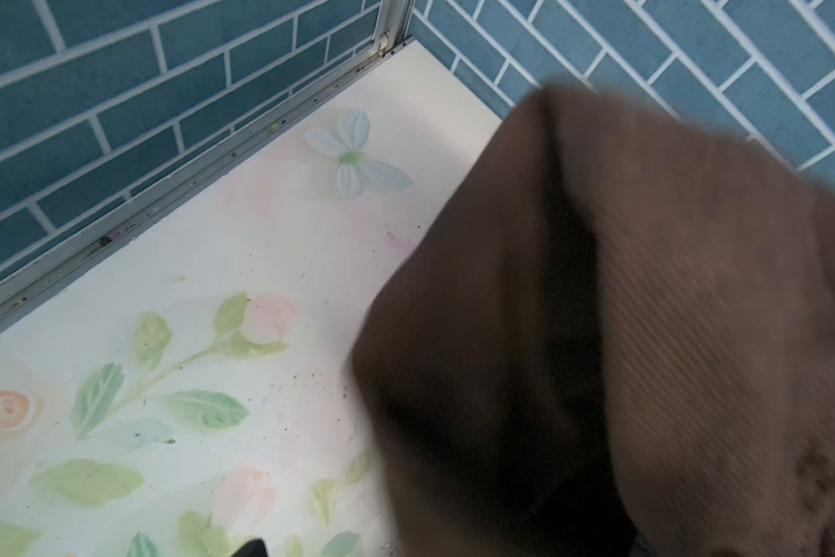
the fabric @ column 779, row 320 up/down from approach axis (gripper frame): up by 5.9cm
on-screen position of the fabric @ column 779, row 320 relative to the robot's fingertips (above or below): above
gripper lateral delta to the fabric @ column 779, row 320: right by 6.2cm
